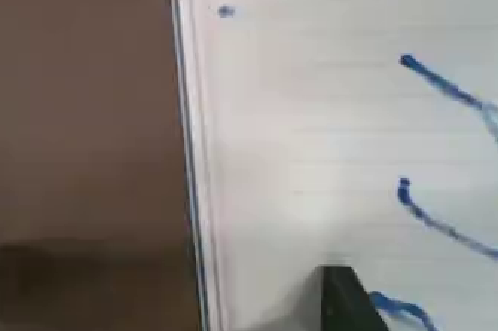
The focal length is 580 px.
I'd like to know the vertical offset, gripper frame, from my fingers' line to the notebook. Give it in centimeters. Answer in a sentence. Nudge it 7cm up.
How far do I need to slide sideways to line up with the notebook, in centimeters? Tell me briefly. For the notebook: 6cm to the right.
